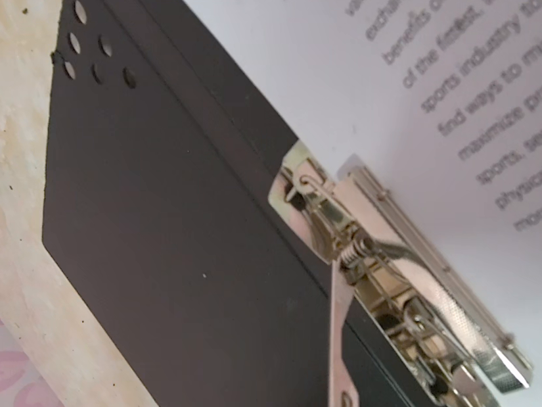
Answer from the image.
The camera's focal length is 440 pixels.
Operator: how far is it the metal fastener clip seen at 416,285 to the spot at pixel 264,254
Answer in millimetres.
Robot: 65
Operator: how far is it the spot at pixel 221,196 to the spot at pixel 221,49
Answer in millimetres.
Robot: 53
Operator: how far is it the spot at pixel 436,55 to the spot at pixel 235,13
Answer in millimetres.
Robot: 59
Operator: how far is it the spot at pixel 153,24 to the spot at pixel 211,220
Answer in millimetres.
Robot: 69
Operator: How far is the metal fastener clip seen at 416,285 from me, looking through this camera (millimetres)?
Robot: 117
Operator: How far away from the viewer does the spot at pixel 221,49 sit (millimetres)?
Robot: 137
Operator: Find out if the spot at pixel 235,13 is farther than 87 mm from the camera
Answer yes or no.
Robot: Yes.
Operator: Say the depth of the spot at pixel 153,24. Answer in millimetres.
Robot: 155
